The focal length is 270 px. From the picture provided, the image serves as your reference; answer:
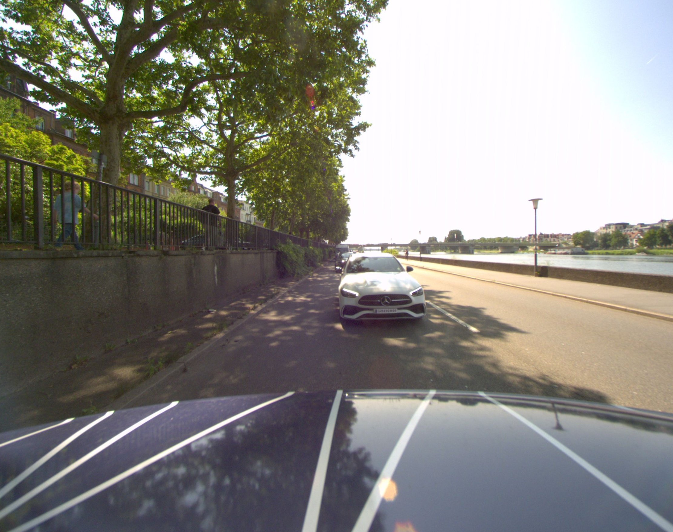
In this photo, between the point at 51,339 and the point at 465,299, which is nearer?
the point at 51,339

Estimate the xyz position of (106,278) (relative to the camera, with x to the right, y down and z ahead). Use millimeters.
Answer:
(-3295, 171, 3993)

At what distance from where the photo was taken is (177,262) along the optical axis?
5.62 metres

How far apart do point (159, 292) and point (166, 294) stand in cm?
21

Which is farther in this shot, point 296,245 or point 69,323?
point 296,245

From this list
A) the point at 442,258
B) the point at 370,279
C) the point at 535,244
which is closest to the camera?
the point at 370,279

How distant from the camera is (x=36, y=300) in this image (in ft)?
10.2

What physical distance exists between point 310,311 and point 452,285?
7802 millimetres

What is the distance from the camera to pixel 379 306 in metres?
5.62

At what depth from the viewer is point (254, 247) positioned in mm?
11024

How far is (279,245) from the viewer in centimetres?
1488

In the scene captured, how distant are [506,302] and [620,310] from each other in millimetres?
2506

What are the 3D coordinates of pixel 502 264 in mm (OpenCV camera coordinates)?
(10405, -126, 17102)

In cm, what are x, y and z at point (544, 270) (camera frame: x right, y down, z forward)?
(1024, 18, 1343)

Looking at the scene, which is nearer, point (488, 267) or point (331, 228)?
point (488, 267)

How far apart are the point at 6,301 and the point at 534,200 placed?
17.3 meters

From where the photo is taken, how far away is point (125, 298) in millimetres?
4345

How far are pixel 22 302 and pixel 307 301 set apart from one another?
21.6 feet

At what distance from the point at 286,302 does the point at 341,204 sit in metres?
45.7

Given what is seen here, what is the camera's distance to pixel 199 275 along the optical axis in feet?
21.4

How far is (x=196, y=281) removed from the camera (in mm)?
6385

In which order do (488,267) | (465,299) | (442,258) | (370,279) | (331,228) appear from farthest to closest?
(331,228) → (442,258) → (488,267) → (465,299) → (370,279)

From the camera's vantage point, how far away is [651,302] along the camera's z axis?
7843mm
